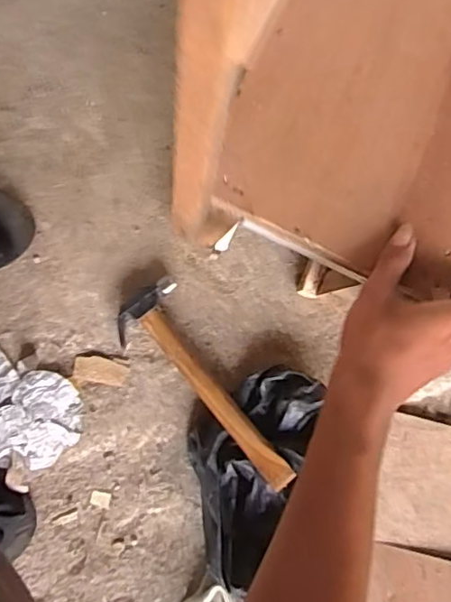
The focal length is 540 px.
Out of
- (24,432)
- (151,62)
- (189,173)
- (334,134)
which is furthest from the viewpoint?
(151,62)

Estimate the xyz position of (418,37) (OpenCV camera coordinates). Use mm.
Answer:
(165, -230, 450)

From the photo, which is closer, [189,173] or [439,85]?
[189,173]

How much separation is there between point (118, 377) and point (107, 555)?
184mm

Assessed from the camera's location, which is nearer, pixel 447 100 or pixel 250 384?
pixel 447 100

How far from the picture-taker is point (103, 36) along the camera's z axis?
64.8 centimetres

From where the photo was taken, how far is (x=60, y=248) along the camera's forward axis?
621mm

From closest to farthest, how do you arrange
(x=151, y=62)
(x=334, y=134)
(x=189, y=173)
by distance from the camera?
(x=189, y=173), (x=334, y=134), (x=151, y=62)

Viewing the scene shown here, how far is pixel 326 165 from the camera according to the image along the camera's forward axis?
43.9 cm

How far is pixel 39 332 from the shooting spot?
2.011ft

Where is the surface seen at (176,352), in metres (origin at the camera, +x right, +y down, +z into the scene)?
(-0.058, 0.051, 0.601)

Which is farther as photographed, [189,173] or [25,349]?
[25,349]

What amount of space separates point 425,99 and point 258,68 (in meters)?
0.144

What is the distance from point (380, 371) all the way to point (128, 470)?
346mm

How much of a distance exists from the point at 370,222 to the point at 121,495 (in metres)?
0.401

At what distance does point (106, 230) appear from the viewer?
24.80 inches

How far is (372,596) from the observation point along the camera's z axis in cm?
61.9

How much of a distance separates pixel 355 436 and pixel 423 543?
1.118 ft

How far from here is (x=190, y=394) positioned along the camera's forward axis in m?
0.626

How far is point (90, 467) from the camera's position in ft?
2.019

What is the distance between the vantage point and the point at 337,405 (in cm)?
37.9

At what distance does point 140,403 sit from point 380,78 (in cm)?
41.7

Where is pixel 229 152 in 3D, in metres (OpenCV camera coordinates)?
(0.002, -0.123, 0.424)
